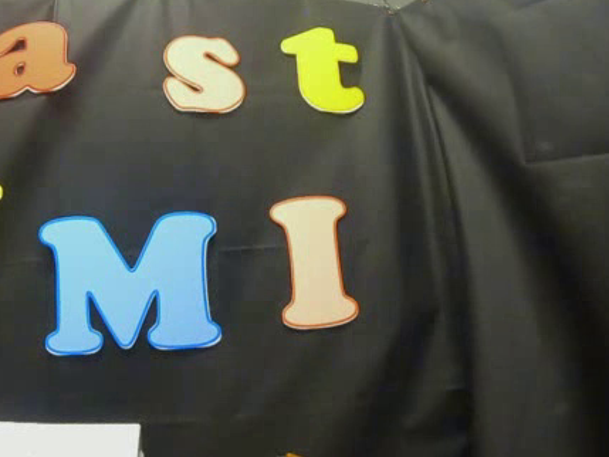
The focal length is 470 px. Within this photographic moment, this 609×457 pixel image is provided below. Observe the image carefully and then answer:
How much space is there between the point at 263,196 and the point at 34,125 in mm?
513

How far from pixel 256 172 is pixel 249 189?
1.85 inches

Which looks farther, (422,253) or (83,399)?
(422,253)

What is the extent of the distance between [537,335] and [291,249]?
0.562m

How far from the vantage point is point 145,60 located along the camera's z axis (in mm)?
930

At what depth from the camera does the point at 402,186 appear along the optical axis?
105.8cm

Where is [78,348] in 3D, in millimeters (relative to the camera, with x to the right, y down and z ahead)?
(-416, 257, 746)

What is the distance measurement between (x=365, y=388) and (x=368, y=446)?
0.150 m

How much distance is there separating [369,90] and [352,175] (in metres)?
0.279

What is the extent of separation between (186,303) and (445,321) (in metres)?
0.560

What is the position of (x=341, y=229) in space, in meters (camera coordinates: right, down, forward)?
(0.081, 0.001, 0.981)

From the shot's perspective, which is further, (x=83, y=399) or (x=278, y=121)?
(x=278, y=121)

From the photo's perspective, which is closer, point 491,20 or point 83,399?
point 83,399

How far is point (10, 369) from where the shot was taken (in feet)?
2.258

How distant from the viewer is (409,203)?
104.9cm

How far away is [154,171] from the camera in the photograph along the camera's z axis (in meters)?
0.876

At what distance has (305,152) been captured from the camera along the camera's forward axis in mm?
1002

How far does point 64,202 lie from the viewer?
0.796 metres

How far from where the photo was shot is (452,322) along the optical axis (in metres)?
0.958

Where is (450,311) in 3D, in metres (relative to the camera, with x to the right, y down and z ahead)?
(0.335, 0.193, 0.965)

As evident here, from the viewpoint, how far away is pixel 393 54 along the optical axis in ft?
3.844
